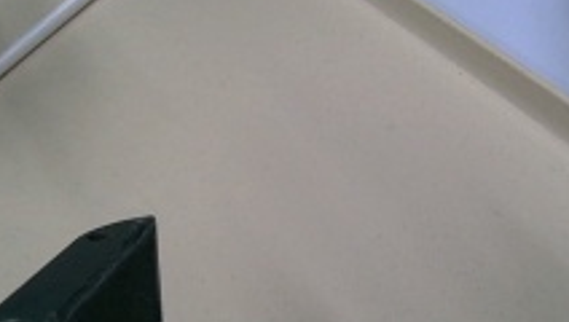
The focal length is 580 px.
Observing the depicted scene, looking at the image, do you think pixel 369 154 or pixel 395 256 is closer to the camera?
pixel 395 256

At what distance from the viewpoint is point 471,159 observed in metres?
0.20

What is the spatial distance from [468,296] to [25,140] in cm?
17.3

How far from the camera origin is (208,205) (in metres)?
0.20

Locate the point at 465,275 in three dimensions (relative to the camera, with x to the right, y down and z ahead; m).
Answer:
(0.056, 0.035, 0.173)

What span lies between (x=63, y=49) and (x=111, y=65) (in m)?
0.03

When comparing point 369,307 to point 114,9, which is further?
point 114,9

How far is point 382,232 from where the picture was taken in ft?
0.61

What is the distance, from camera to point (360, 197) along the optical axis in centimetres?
19.6

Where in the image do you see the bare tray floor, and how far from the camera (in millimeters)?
[323, 216], 194 millimeters

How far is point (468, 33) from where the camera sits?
0.728 feet

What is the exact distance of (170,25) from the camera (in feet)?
0.87

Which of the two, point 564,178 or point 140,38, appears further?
point 140,38

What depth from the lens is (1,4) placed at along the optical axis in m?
0.29

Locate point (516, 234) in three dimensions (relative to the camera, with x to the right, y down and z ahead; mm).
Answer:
(74, 23, 179)

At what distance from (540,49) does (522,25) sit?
0.02 metres

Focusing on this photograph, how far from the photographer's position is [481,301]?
168 mm

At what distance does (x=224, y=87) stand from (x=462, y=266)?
4.61 inches
